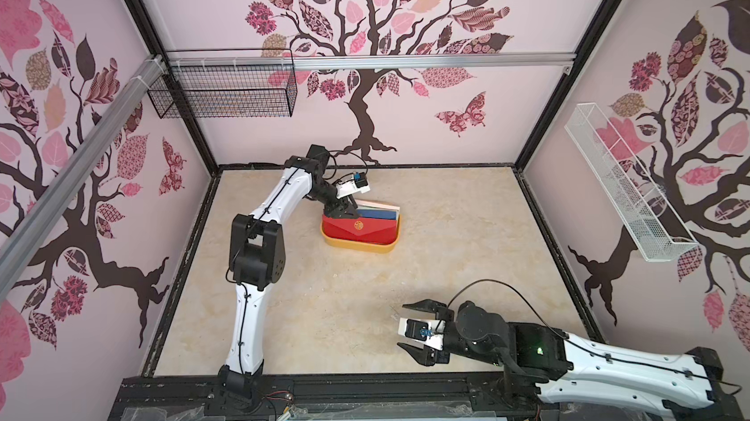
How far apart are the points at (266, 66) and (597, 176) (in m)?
0.943
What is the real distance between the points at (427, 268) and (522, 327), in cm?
42.7
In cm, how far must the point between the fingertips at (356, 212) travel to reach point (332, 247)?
14.1
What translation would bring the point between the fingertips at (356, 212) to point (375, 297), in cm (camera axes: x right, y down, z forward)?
5.4, 23.8, -3.5
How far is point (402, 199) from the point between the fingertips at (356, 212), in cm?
25.2
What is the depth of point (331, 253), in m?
1.000
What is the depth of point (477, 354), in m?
0.567
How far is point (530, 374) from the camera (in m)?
0.510
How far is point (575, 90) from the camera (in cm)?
98.7
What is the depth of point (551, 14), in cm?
87.6
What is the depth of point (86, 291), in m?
0.685
